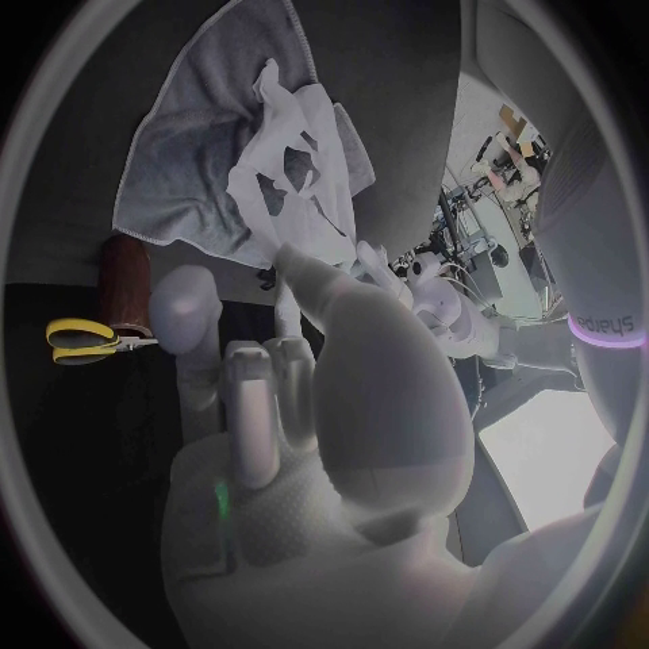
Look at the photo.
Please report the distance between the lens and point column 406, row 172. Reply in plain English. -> It's about 0.280 meters away.
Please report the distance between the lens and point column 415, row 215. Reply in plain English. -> It's about 0.426 meters away.
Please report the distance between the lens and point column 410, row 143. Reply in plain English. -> It's about 0.222 meters away.
